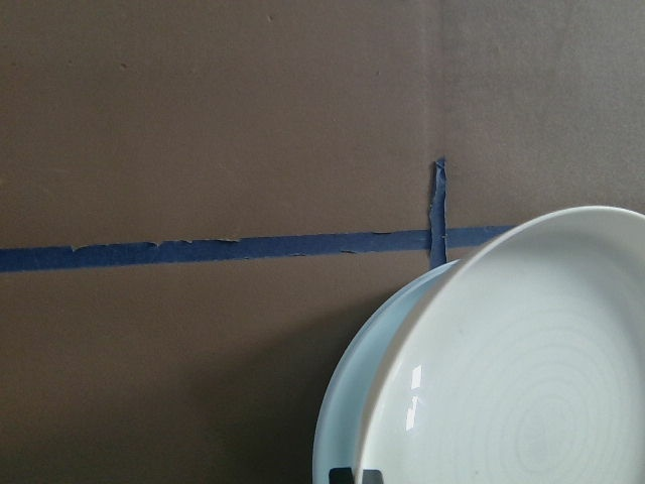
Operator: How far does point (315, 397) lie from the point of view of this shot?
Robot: around 8.7 inches
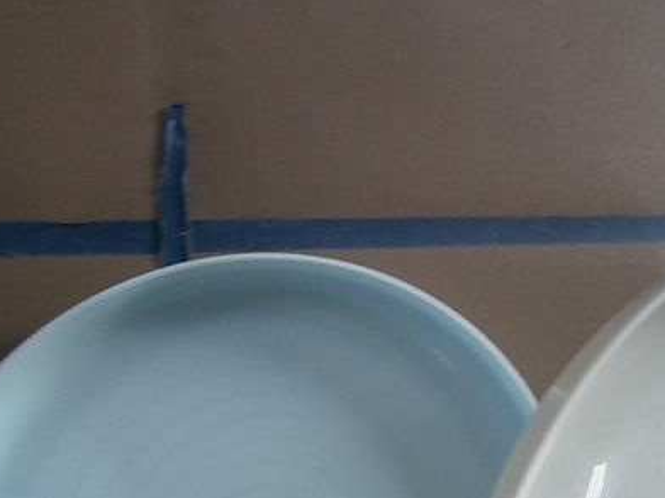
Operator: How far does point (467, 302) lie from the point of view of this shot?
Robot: around 10.2 inches
